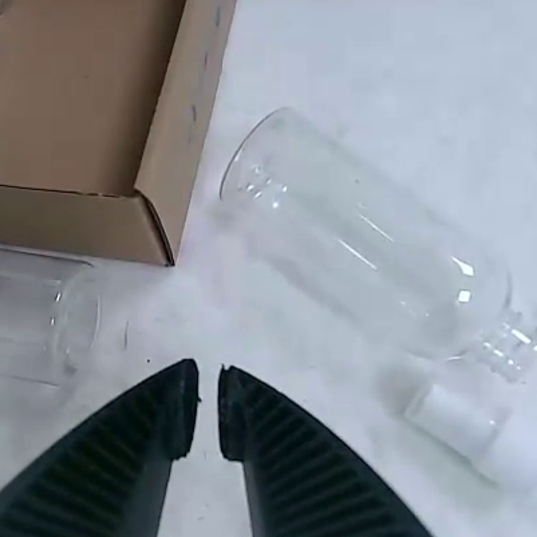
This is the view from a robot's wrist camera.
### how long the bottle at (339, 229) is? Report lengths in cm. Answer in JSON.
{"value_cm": 13.1}

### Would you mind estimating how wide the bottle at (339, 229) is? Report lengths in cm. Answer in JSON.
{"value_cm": 5.1}

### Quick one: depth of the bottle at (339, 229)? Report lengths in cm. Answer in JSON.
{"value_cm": 22.4}

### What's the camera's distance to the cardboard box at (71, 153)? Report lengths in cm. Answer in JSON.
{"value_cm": 24.4}

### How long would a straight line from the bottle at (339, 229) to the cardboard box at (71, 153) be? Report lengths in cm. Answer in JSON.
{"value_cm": 11.2}

